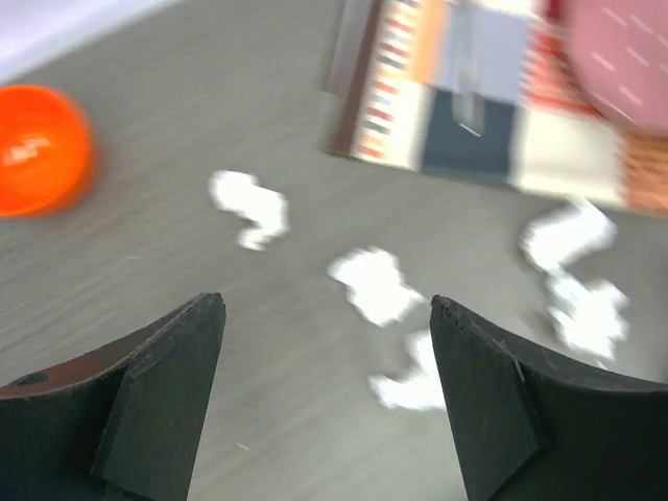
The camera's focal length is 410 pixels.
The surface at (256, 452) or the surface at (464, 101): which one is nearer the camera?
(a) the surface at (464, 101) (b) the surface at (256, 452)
(b) the surface at (256, 452)
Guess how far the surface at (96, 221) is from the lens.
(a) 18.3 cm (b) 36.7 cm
(b) 36.7 cm
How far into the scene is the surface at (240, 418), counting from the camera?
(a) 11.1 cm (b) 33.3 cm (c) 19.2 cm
(b) 33.3 cm
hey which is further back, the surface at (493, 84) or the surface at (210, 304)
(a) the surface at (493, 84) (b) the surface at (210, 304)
(a) the surface at (493, 84)
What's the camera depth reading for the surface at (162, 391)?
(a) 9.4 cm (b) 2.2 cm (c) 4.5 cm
(a) 9.4 cm
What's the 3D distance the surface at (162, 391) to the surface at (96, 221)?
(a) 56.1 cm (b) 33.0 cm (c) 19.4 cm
(b) 33.0 cm
